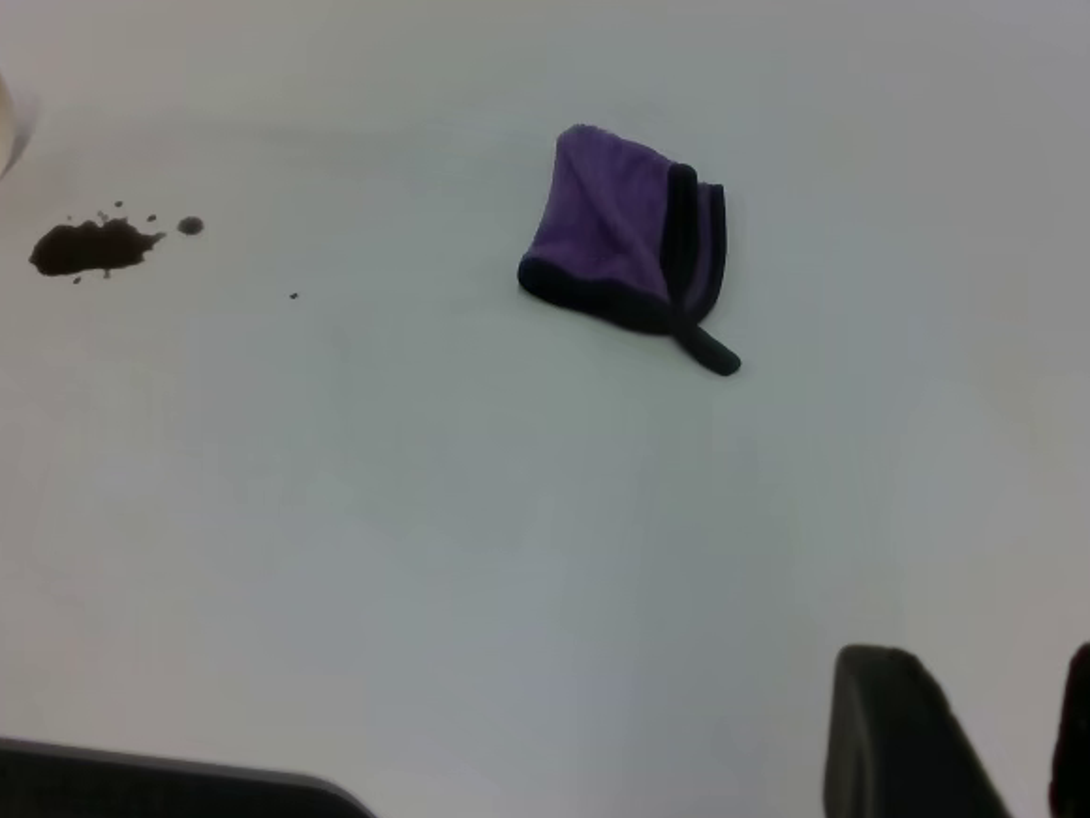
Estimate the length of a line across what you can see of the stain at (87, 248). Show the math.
Physical size ≈ 6.2 cm
Opposite edges: (34, 248), (153, 248)
Apparent size = 153 − 34 = 119 px
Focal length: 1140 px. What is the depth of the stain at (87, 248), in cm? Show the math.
Depth = focal length × physical size / apparent size = 1140 × 6.2 / 119 = 59.4 cm
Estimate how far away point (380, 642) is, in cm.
49.9
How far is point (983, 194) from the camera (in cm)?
64.4
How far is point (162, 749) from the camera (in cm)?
47.4
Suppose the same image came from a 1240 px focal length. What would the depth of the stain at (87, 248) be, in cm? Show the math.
Depth = focal length × physical size / apparent size = 1240 × 6.2 / 119 = 64.6 cm
